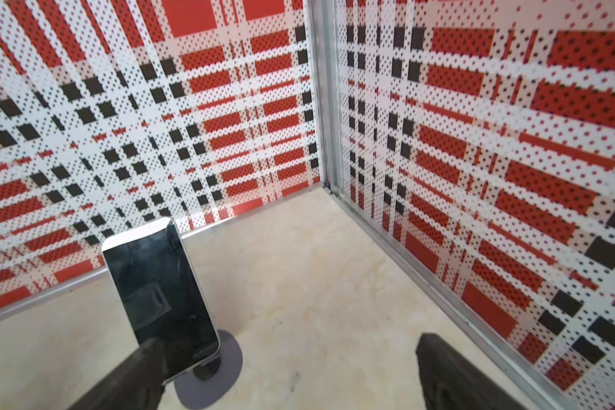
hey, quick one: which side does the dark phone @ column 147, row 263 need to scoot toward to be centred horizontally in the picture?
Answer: right
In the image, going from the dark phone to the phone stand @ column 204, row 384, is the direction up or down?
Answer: down
